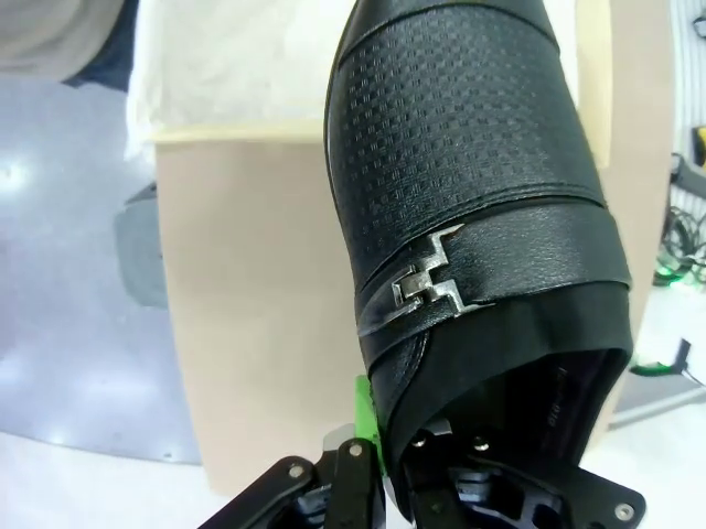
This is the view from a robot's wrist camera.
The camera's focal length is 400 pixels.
Depth estimate for the held shoe at [474, 209], please. Use a full sentence. The camera is separated from the held shoe at [474, 209] by 90 mm.
Please report the distance between the lens and pixel [528, 245]. Use a full sentence. The distance from the camera to pixel [528, 245] comes out to 85 mm.
How much extra depth does pixel [669, 214] have over pixel [400, 205]? Use a full sentence. Seen from the camera, pixel [669, 214] lies further off than pixel [400, 205] by about 432 mm.
closest to cam between pixel [186, 492] and pixel [84, 173]? Use a full sentence. In the depth comparison of pixel [186, 492] and pixel [84, 173], the closer one is pixel [84, 173].
How far off is pixel [57, 301] from whoever took this picture? Use a full sentence. Relative to the camera, pixel [57, 301] sits at a depth of 1178 mm.
Please compute the straight-line distance between the held shoe at [474, 209] and pixel [528, 245]. Use a full sentence. The 3D distance between the held shoe at [474, 209] and pixel [528, 245] comes to 15 mm.
